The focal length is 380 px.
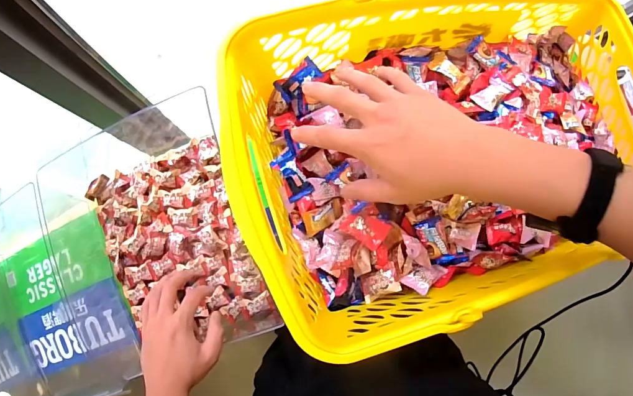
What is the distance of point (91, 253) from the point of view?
51.5 cm

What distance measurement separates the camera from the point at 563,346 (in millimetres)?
1583

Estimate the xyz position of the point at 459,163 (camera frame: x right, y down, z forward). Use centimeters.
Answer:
(10.4, -2.7, 26.7)

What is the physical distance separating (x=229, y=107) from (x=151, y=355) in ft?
0.968

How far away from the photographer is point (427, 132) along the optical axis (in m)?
0.279

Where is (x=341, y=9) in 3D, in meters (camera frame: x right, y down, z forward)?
(0.016, -0.172, 0.318)

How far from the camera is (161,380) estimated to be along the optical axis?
376 millimetres

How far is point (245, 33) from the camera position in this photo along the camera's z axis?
0.309 metres

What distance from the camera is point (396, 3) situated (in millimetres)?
320

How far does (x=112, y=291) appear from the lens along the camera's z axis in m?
0.515

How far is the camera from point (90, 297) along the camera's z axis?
0.521 meters

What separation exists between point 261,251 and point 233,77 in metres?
0.148

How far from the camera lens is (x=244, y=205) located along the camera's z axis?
295 millimetres

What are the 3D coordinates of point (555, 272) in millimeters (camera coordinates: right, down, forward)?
(218, 64, 295)
